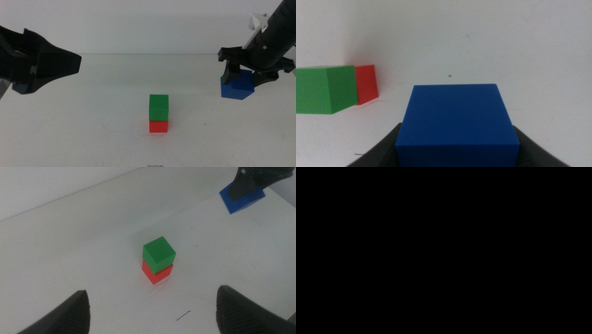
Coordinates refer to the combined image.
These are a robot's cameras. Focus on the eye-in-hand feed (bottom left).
left/right distance from the fingertips to the green cube at (159,253)
Measure in mm. -> 20 right
gripper pushed 660 mm where it points... still short of the green cube at (159,253)? -> no
